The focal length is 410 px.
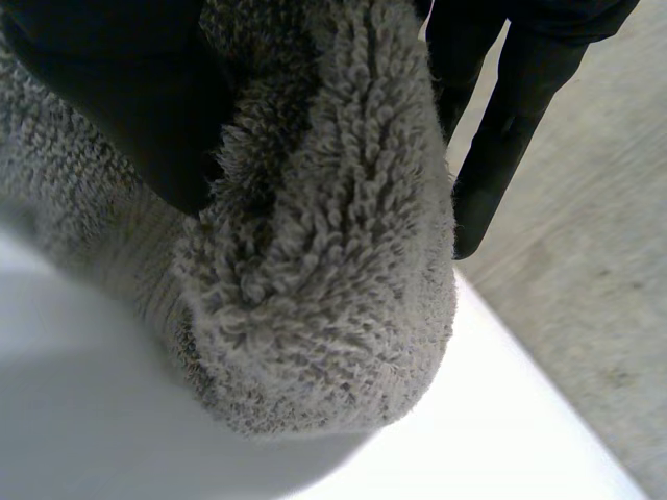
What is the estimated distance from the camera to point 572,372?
22.04 inches

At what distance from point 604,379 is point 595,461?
0.490ft

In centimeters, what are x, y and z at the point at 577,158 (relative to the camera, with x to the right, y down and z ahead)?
(36.2, -12.8, 59.4)

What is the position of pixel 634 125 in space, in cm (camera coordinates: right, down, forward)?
(42.0, -16.7, 56.1)

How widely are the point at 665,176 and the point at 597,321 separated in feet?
0.69

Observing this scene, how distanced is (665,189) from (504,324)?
274mm

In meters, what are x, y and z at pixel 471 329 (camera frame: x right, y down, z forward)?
(0.150, 0.088, 0.432)

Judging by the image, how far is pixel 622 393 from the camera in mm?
526

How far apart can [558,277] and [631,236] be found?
0.341 ft

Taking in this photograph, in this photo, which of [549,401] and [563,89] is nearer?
[549,401]

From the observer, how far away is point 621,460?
0.52 metres

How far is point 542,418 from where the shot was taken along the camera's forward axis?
39.0cm

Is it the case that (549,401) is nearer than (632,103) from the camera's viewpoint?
Yes

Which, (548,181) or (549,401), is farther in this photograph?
(548,181)

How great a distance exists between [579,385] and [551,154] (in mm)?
334

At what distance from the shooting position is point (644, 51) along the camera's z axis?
1.861ft

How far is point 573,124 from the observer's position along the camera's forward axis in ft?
1.98

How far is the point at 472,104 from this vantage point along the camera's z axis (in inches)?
27.19

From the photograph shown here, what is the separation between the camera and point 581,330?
0.56 meters

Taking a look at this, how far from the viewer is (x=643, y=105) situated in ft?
1.83
